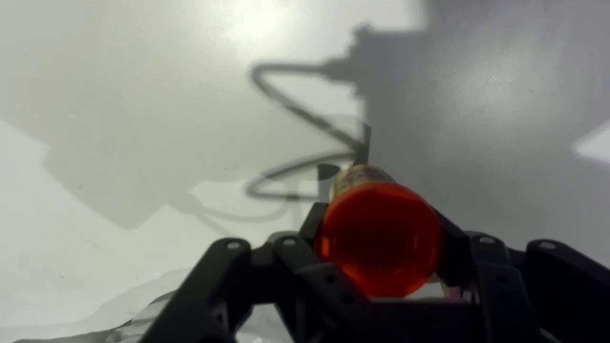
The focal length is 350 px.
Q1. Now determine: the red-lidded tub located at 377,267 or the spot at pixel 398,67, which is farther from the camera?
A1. spot at pixel 398,67

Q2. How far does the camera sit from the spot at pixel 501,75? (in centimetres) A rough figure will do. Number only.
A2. 22

